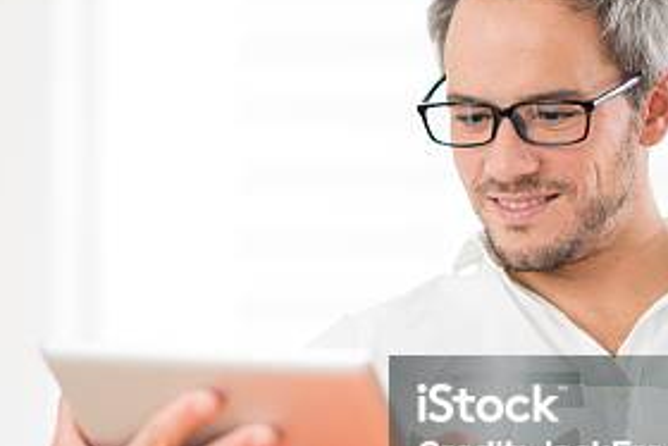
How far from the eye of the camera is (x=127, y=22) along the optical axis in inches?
99.2

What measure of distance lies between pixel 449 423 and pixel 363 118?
3.19 ft

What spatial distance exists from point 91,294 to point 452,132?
103 cm

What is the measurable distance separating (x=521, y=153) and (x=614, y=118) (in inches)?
5.1

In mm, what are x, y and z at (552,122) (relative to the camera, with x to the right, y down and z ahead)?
(234, -107, 1602)

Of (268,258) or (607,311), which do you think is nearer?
(607,311)

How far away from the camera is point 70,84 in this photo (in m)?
2.47

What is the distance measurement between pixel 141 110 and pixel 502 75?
1.06m

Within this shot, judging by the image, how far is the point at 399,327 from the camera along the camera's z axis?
160 centimetres

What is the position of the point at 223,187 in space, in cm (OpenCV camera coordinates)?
(-19, -6, 249)

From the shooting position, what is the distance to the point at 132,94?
8.22 feet

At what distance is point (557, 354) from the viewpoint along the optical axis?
152 centimetres

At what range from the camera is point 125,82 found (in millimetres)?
2508

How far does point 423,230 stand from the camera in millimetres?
2431

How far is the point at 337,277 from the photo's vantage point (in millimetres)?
2459

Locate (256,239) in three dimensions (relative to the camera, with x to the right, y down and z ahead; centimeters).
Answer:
(-13, 3, 248)

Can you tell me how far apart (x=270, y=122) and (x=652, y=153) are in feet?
2.06

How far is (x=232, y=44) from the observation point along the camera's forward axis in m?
2.51

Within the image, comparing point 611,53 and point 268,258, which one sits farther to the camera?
point 268,258

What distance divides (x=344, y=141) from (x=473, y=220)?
255 millimetres
